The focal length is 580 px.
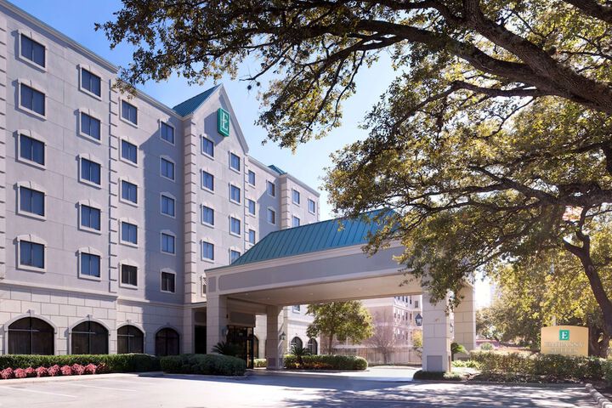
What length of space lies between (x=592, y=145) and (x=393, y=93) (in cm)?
495

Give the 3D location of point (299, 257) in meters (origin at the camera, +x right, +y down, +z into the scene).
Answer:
(-0.34, 2.85, 30.44)

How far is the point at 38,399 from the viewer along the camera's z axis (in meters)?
16.6

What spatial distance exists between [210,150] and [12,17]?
16.5 metres

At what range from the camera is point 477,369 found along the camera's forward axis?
29.2 meters

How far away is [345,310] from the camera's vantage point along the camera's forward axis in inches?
1631

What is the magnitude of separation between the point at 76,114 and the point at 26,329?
11.5 metres

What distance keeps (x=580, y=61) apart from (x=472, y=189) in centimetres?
399

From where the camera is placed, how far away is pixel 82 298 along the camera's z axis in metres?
30.1

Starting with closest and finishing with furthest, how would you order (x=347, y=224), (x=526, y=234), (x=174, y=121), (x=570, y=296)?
(x=526, y=234) → (x=570, y=296) → (x=347, y=224) → (x=174, y=121)

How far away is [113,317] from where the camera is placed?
1255 inches

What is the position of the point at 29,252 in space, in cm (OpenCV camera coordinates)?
(-1327, 234, 2767)

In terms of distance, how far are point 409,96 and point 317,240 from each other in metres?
19.3

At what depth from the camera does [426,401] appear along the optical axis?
53.3 feet

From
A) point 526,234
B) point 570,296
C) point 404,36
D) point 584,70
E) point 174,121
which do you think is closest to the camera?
point 404,36

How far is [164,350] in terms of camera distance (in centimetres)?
3638

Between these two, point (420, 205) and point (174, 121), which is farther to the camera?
point (174, 121)

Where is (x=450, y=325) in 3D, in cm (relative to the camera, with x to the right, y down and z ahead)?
(656, 552, 2628)

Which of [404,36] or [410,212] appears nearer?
[404,36]

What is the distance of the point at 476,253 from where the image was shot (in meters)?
18.3

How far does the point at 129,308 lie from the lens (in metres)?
33.7

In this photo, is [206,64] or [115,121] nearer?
[206,64]

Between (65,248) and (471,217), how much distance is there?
69.2ft
